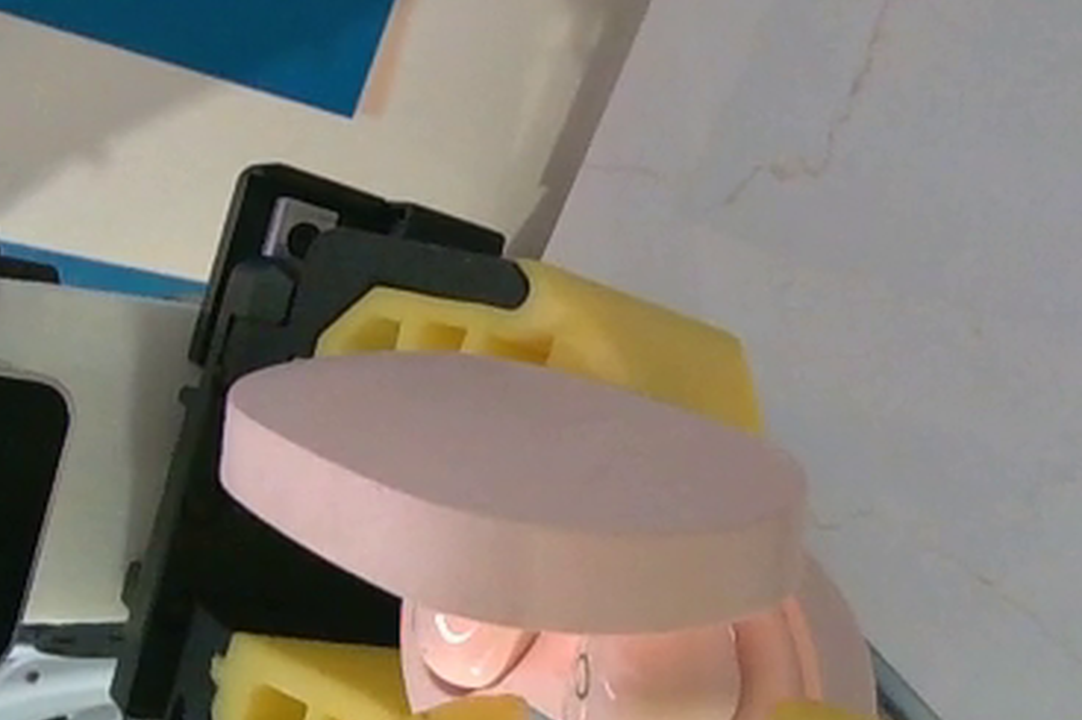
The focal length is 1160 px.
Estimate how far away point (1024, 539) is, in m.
0.42
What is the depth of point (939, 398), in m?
0.46
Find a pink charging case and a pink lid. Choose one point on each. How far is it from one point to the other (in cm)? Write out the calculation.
Pink charging case: at (560, 506), depth ≈ 8.4 cm
Pink lid: at (489, 486), depth ≈ 8.7 cm
Difference across the image ≈ 0.6 cm
Depth difference = 8.7 - 8.4 = 0.3 cm
Distance = √(difference across the image² + depth difference²) = √(0.6² + 0.3²) = 0.7 cm
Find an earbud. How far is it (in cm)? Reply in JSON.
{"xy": [651, 703], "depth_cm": 9.9}
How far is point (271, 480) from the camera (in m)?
0.10
